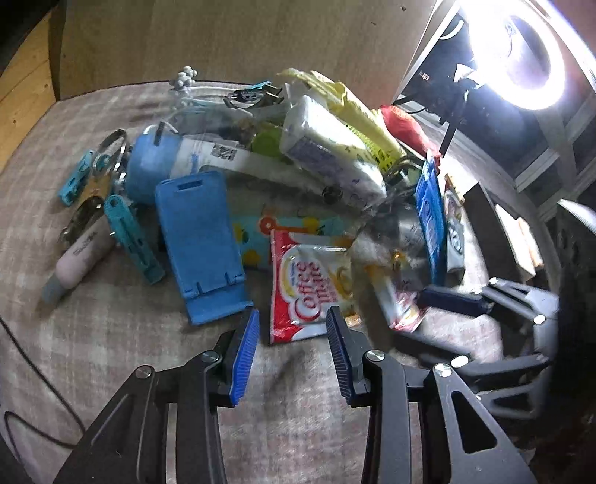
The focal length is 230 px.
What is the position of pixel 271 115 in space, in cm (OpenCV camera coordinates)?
(-1.7, -10.2, 14.8)

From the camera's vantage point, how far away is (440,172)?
1.007 feet

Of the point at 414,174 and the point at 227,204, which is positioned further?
the point at 414,174

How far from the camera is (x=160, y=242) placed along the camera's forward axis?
12.2cm

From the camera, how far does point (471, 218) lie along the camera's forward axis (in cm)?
26.7

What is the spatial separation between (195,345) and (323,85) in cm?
20.4

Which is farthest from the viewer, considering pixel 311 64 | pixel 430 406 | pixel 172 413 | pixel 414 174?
pixel 311 64

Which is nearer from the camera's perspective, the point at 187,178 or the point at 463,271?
the point at 187,178

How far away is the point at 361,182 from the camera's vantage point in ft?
0.432

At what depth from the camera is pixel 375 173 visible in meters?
0.138

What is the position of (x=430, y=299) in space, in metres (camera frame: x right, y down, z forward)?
(0.107, 0.037, 0.155)

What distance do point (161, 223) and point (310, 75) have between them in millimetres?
164

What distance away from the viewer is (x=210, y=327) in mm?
116

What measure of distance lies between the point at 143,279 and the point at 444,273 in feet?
0.819

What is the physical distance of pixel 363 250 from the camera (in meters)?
0.174

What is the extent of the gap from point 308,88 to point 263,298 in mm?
162

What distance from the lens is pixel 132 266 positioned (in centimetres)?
11.5

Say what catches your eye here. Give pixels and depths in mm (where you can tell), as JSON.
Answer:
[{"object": "grey checked cloth", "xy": [112, 335], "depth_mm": 93}, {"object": "pale pink tube", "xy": [80, 257]}]
